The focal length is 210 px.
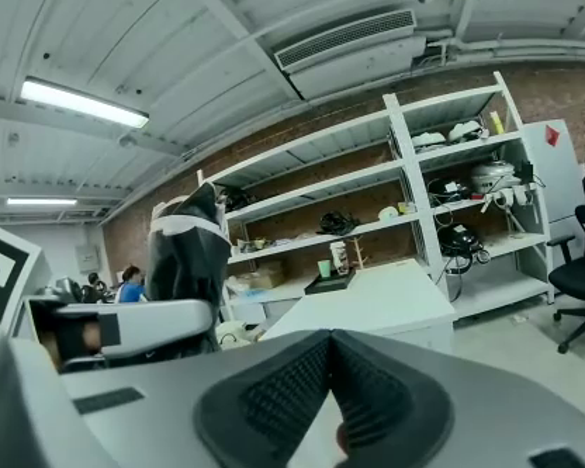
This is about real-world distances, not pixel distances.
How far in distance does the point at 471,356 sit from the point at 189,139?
13.518 ft

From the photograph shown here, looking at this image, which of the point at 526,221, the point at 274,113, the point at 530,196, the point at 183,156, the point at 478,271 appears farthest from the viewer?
the point at 183,156

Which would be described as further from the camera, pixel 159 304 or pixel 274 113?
pixel 274 113

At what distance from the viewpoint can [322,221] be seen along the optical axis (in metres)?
1.704

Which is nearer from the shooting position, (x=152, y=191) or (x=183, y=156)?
(x=183, y=156)

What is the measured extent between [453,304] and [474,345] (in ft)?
1.292

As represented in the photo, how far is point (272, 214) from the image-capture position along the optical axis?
2529mm

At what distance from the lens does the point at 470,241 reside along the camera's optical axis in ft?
4.080

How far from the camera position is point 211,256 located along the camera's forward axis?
6.76 inches

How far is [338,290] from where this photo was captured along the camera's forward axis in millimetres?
982

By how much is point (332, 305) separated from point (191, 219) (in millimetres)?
748

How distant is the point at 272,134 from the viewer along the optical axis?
99.49 inches

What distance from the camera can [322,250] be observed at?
7.716 ft

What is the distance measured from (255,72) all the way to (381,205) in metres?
1.983

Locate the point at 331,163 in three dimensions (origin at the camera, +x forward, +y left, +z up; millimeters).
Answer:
(2225, -407, 773)

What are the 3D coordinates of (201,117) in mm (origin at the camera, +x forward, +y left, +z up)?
(2582, 1243, 1514)

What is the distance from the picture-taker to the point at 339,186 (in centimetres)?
191.3

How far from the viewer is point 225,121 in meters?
2.800

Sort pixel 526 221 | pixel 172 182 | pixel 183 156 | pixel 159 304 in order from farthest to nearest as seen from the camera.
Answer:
pixel 172 182 > pixel 183 156 > pixel 526 221 > pixel 159 304

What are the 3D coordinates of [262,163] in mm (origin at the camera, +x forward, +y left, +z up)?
(2014, 302, 672)

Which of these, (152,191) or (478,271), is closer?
(478,271)

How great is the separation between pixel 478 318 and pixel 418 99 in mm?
2290

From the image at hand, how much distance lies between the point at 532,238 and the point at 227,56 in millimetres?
3110
